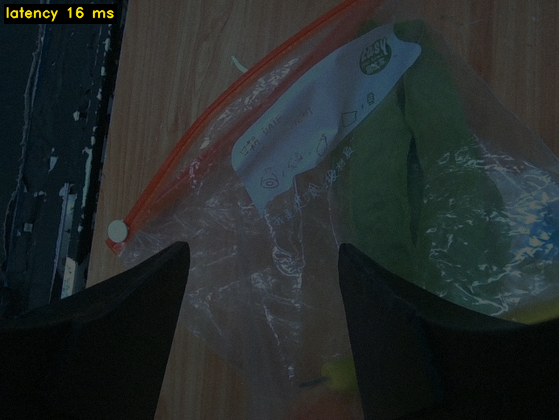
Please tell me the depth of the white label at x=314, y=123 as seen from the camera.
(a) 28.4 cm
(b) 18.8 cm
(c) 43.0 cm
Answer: b
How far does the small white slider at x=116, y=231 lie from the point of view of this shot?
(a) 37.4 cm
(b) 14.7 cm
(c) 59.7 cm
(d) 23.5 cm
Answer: d
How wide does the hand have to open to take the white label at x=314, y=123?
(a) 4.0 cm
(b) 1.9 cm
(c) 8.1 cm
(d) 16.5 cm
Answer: a
